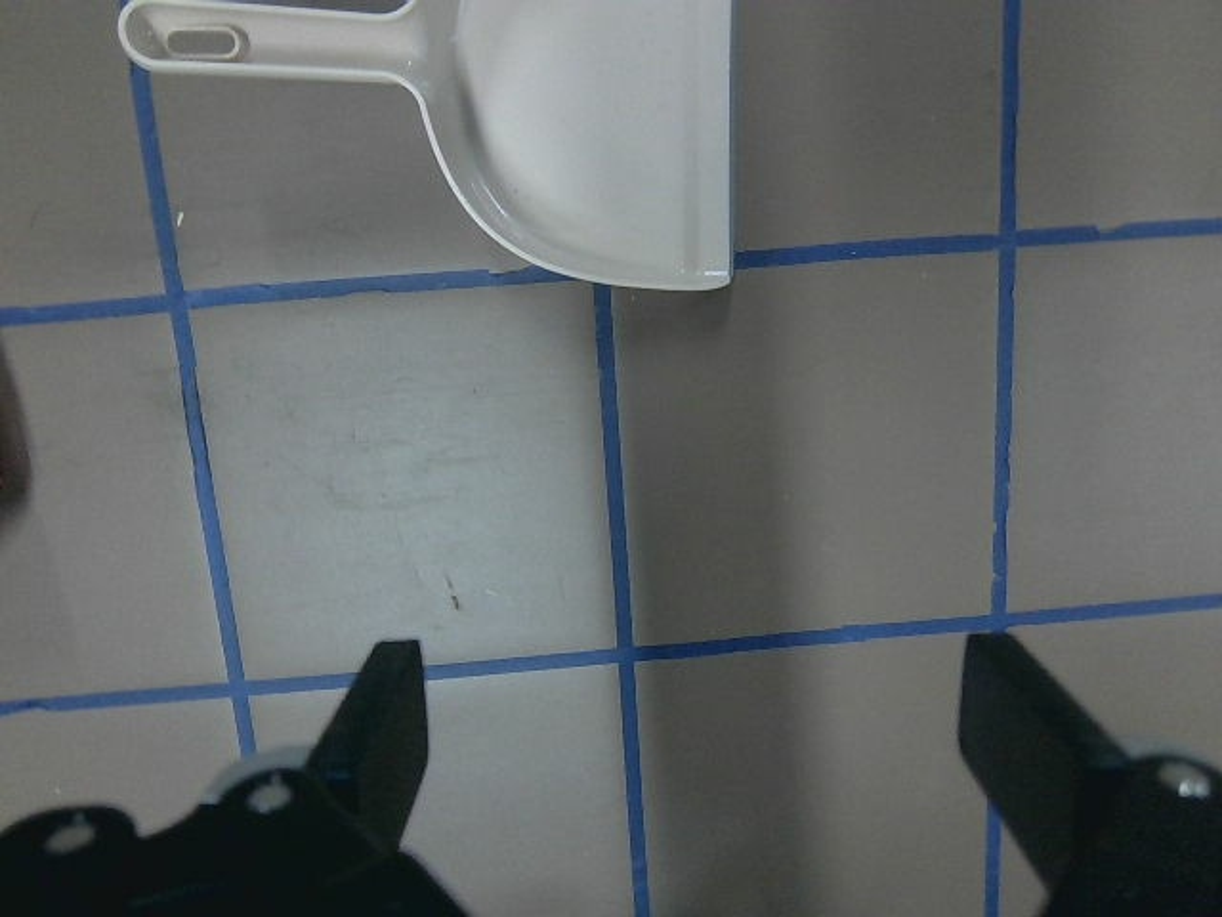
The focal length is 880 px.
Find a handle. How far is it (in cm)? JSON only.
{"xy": [172, 37], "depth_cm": 43.9}
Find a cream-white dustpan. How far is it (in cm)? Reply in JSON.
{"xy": [575, 113], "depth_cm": 48.7}
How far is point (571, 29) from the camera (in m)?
0.48
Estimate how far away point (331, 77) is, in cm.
46.1
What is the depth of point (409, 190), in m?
0.50
